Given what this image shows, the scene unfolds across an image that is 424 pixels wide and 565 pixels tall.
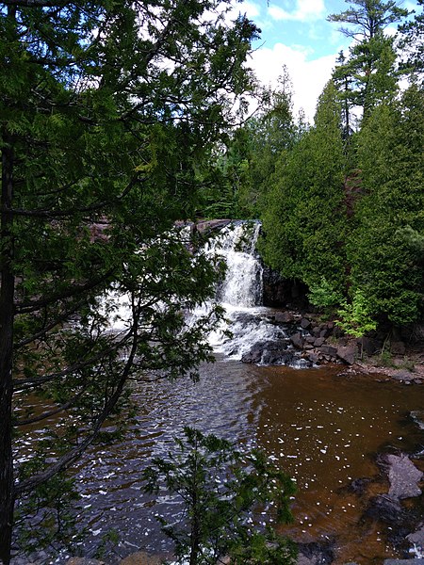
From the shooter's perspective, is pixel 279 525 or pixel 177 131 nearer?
pixel 177 131

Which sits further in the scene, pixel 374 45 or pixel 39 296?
pixel 374 45

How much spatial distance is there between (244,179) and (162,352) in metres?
1.76

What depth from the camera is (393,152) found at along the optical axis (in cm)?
1335

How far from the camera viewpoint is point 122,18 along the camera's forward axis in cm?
254

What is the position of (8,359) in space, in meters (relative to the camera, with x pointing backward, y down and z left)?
(-2.53, 0.53, 1.40)

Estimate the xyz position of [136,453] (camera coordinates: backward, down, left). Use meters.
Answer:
(-7.65, 3.56, 1.58)

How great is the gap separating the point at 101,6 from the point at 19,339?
2490 mm

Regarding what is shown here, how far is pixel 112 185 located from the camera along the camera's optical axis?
7.75 feet

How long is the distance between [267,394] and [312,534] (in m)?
5.48

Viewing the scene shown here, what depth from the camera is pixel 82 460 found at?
7348 mm

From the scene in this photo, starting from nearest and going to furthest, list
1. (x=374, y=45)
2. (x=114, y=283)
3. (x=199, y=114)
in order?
1. (x=199, y=114)
2. (x=114, y=283)
3. (x=374, y=45)

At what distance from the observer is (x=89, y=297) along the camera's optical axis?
317cm

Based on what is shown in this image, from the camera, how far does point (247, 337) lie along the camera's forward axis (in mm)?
15789

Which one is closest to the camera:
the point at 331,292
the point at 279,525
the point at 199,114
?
the point at 199,114

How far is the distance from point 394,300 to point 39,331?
12664mm

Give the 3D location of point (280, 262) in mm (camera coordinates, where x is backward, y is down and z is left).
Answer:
(-18438, -1017, -3430)

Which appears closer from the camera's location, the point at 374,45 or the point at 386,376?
the point at 386,376

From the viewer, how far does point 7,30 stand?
1824 mm

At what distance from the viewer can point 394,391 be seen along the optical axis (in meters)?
11.2

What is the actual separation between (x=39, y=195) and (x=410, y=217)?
43.1ft

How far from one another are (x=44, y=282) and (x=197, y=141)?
1666mm

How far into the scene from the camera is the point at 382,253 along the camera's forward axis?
43.4 ft
